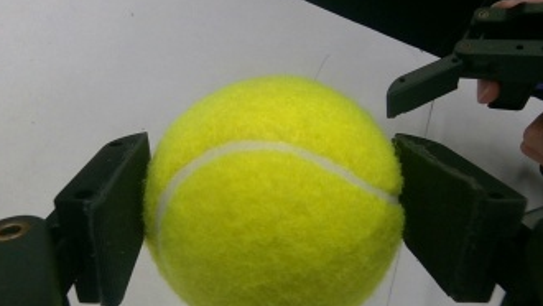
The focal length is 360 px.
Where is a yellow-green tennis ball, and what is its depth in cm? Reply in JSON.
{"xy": [273, 216], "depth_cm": 8.1}
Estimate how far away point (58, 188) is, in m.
0.195
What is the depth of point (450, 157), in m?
0.091
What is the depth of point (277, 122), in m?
0.084
